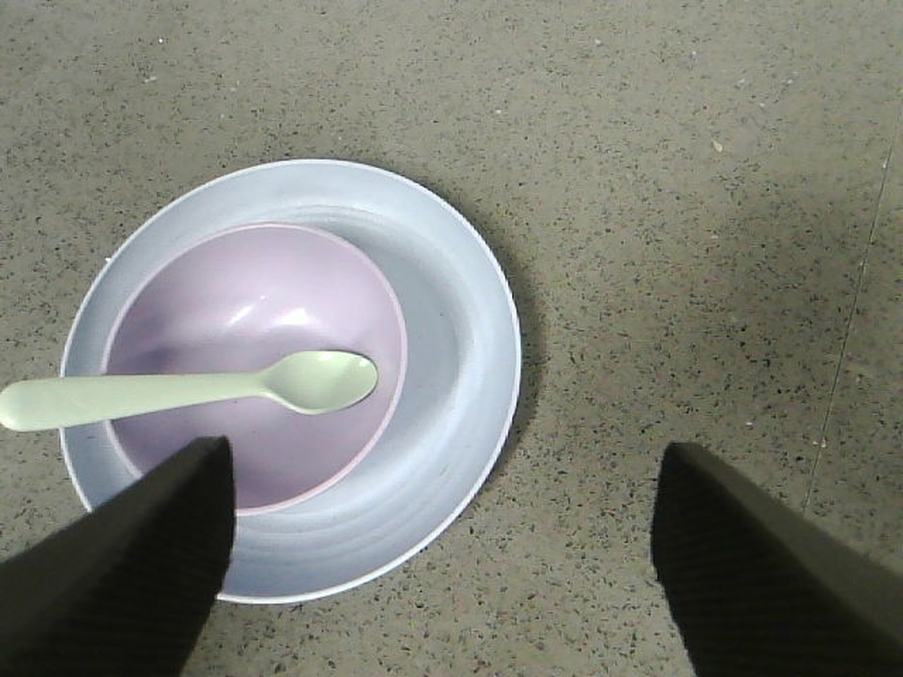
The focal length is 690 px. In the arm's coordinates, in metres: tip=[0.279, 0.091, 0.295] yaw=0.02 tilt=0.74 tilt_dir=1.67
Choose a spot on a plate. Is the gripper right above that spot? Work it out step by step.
Plate: at (315, 549)
Spot straight below the gripper: (471, 550)
Offset right in the picture ≈ -0.069 m
Offset up in the picture ≈ -0.001 m
Picture right, in the arm's axes = (cos(yaw), sin(yaw)) = (cos(0.02), sin(0.02)) = (1.000, 0.020)
Picture up, in the arm's axes = (-sin(yaw), cos(yaw)) = (-0.020, 1.000)
Move = offset right * picture right + offset up * picture up = -0.069 * (1.000, 0.020) + (-0.001) * (-0.020, 1.000) = (-0.069, -0.002) m
Goal = tip + move = (0.279, 0.091) + (-0.069, -0.002) = (0.210, 0.089) m
Length of the move = sqrt((-0.069)^2 + (-0.002)^2) = 0.069 m
Lined up (within 0.02 m)? 0.069 >= 0.02, so no
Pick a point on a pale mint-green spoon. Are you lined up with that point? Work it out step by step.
Pale mint-green spoon: at (315, 381)
Spot straight below the gripper: (471, 550)
Offset right in the picture ≈ -0.076 m
Offset up in the picture ≈ 0.077 m
Picture right, in the arm's axes = (cos(yaw), sin(yaw)) = (cos(0.02), sin(0.02)) = (1.000, 0.020)
Picture up, in the arm's axes = (-sin(yaw), cos(yaw)) = (-0.020, 1.000)
Move = offset right * picture right + offset up * picture up = -0.076 * (1.000, 0.020) + 0.077 * (-0.020, 1.000) = (-0.078, 0.075) m
Goal = tip + move = (0.279, 0.091) + (-0.078, 0.075) = (0.201, 0.166) m
Length of the move = sqrt((-0.078)^2 + 0.075^2) = 0.108 m
Lined up (within 0.02 m)? 0.108 >= 0.02, so no
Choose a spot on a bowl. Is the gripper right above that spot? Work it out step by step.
Bowl: at (261, 292)
Spot straight below the gripper: (471, 550)
Offset right in the picture ≈ -0.109 m
Offset up in the picture ≈ 0.125 m
Picture right, in the arm's axes = (cos(yaw), sin(yaw)) = (cos(0.02), sin(0.02)) = (1.000, 0.020)
Picture up, in the arm's axes = (-sin(yaw), cos(yaw)) = (-0.020, 1.000)
Move = offset right * picture right + offset up * picture up = -0.109 * (1.000, 0.020) + 0.125 * (-0.020, 1.000) = (-0.112, 0.123) m
Goal = tip + move = (0.279, 0.091) + (-0.112, 0.123) = (0.167, 0.214) m
Length of the move = sqrt((-0.112)^2 + 0.123^2) = 0.166 m
Lined up (within 0.02 m)? 0.166 >= 0.02, so no
